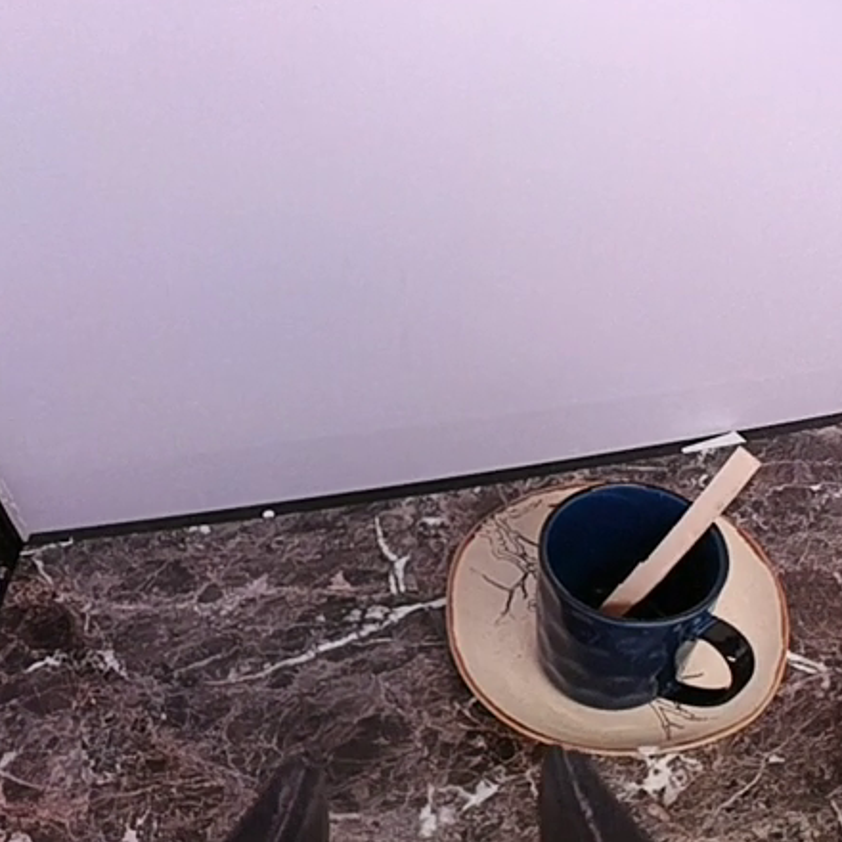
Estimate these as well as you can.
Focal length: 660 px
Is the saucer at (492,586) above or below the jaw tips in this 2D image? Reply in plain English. The saucer at (492,586) appears above the jaw tips in the 2D image.
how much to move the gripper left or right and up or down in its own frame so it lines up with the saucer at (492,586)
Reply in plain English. In the end effector's frame, pointing the fingers straight at the saucer at (492,586) calls for a shift of 4.2 cm right and 15.1 cm down.
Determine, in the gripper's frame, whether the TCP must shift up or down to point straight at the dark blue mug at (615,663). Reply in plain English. To aim directly at the dark blue mug at (615,663), the end effector must shift, in its own frame, down.
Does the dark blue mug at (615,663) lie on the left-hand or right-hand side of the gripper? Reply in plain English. To bring the tool in line with the dark blue mug, nudge it right.
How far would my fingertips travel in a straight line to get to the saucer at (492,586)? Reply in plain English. Distance from the fingertips to the saucer: 29.4 cm.
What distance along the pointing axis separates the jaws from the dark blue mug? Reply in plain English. The remaining forward travel before the fingers are even with the dark blue mug is 14.9 cm.
